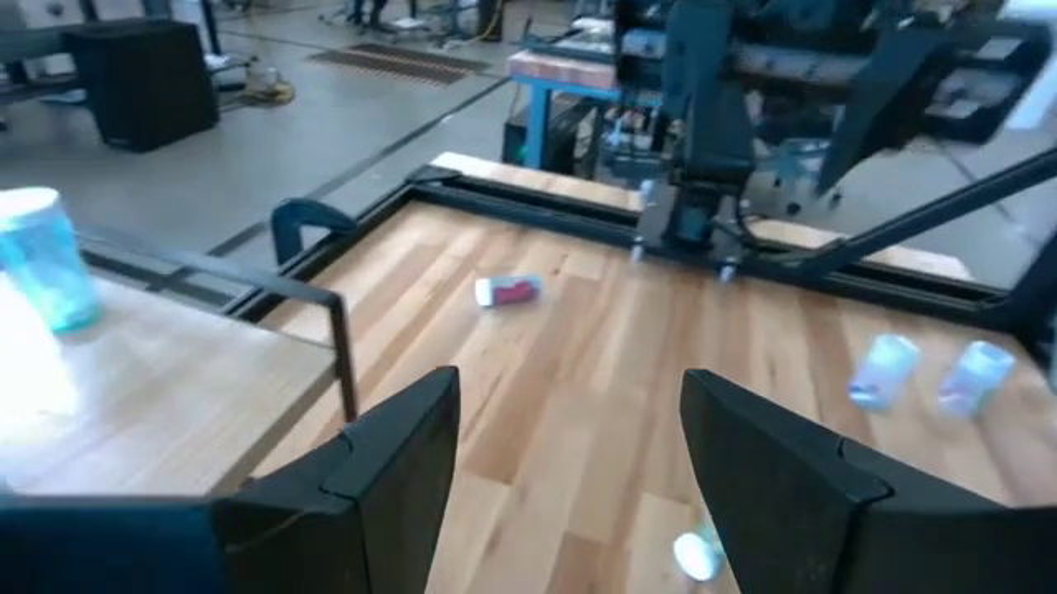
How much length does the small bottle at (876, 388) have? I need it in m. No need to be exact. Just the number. 0.07
